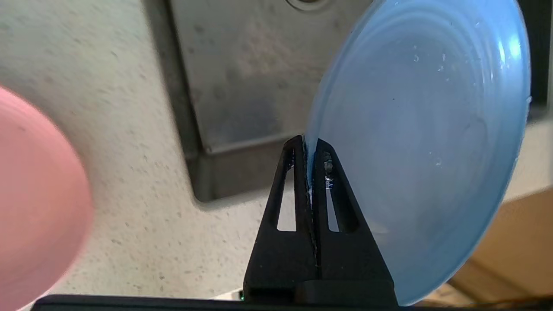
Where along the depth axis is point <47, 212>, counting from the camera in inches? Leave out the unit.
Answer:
9.4
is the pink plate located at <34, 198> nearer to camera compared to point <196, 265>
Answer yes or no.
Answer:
yes
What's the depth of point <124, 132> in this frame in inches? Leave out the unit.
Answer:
10.2
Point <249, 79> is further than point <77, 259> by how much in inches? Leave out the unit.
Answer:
9.0
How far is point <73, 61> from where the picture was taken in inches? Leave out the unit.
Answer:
9.3
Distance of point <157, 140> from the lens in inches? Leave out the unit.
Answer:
10.6
